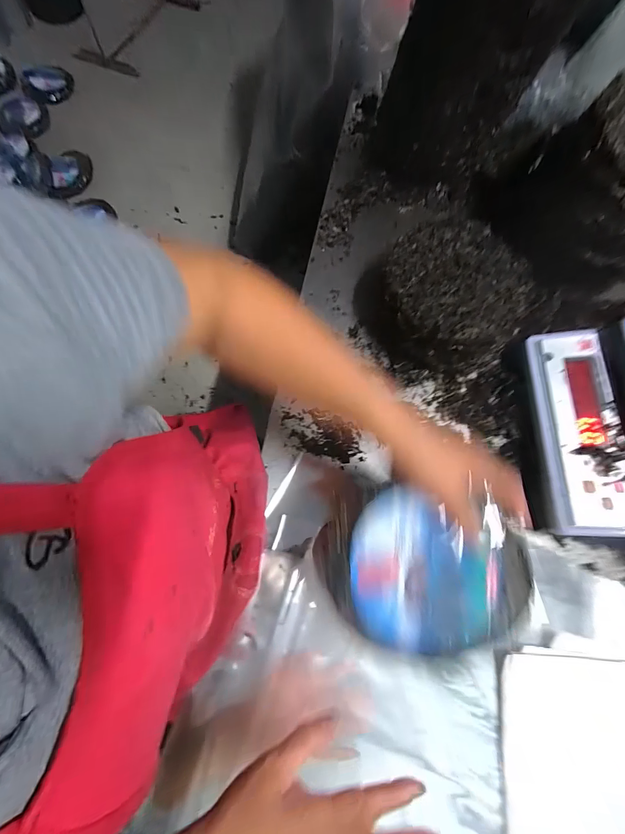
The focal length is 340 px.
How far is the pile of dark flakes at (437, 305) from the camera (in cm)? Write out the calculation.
Endpoints: (501, 239), (395, 357)
Physical span ~ 24.2 cm
Span in pixels = sqrt((501 - 395)**2 + (357 - 239)**2) = 159 px
Depth = focal length * physical span / span in pixels = 340 * 24.2 / 159 = 51.7 cm
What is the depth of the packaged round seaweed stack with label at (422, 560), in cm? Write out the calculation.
Endpoints: (316, 568), (531, 568)
Physical span ~ 21.7 cm
Span in pixels = 531 - 316 = 215 px
Depth = focal length * physical span / span in pixels = 340 * 21.7 / 215 = 34.3 cm
